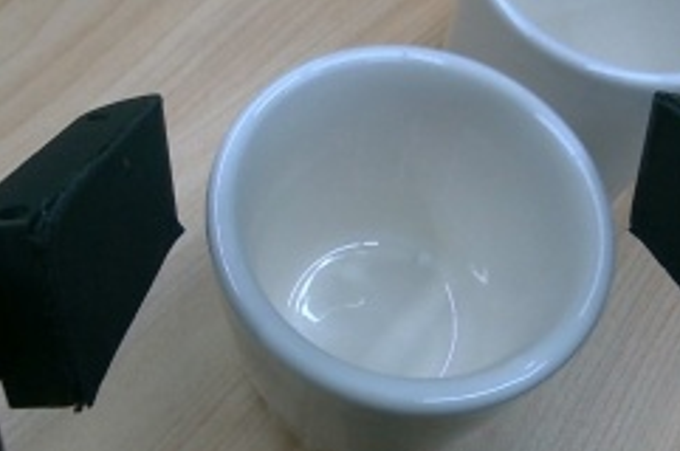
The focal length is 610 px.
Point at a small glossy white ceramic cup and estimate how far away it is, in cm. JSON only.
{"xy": [407, 207], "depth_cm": 14.3}
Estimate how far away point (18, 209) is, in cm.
7.0
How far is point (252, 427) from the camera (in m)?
0.138
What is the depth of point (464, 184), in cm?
12.9
